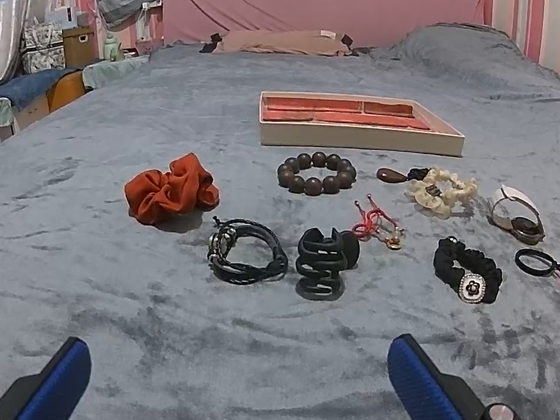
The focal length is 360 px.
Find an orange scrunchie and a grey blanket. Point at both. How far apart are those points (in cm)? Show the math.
Orange scrunchie: at (172, 189), depth: about 32.8 cm
Grey blanket: at (177, 404), depth: about 18.3 cm
Gap across the image: about 13.6 cm
Depth gap = 32.8 - 18.3 = 14.5 cm
Distance = sqrt(gap across the image^2 + depth gap^2) = sqrt(13.6^2 + 14.5^2) = 19.9 cm
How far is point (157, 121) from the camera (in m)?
0.650
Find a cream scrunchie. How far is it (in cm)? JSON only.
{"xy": [440, 192], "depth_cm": 34.9}
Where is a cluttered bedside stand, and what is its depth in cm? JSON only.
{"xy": [59, 68], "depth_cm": 183.5}
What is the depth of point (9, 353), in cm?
20.2
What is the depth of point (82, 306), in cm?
24.7
